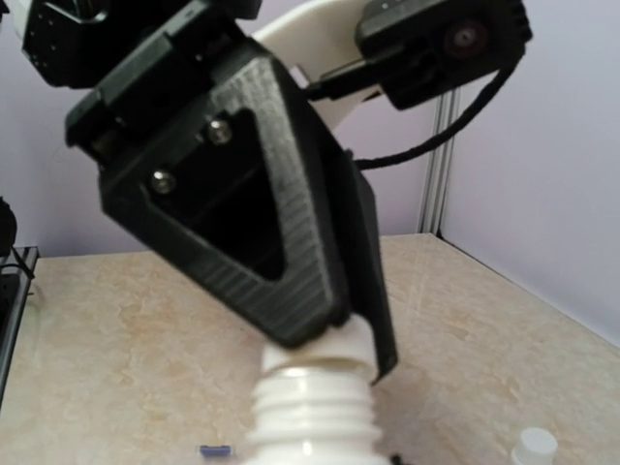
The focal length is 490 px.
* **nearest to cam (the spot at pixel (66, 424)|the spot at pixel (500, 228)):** the spot at pixel (66, 424)
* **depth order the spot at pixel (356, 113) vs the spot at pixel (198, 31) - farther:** the spot at pixel (356, 113)
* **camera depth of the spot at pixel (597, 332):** 25.4 inches
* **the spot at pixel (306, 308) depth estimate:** 3.9 inches
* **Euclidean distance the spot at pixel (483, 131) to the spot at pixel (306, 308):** 33.2 inches
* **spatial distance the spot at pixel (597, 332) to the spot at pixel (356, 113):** 21.1 inches
